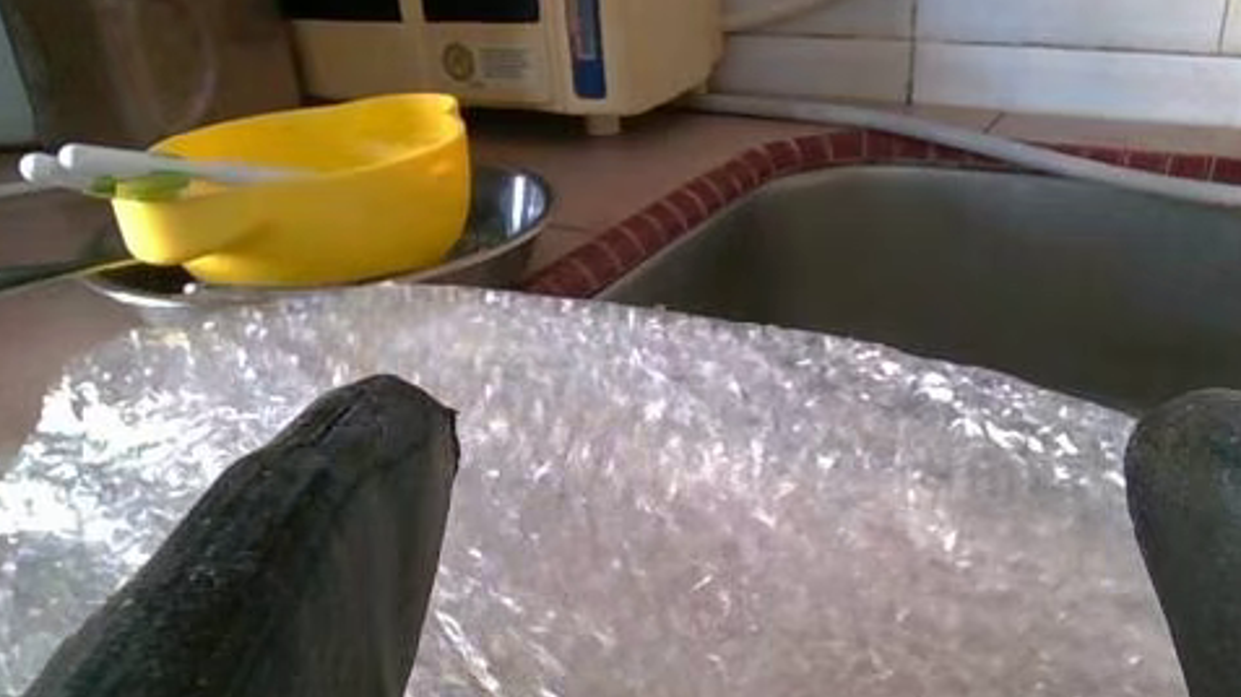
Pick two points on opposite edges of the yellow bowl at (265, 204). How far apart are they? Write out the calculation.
Physical size ≈ 10.8 cm
Endpoints: (120, 226), (470, 173)
Size in the image = √((470 − 120)² + (226 − 173)²) = 354 px
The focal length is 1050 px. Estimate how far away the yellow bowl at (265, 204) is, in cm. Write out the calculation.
Distance = focal length × physical size / size in the image = 1050 × 10.8 / 354 = 32.0 cm
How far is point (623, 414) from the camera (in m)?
0.223
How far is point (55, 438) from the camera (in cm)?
23.6
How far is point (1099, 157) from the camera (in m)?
0.513
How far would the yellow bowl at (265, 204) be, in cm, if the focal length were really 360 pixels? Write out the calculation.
Distance = focal length × physical size / size in the image = 360 × 10.8 / 354 = 11.0 cm
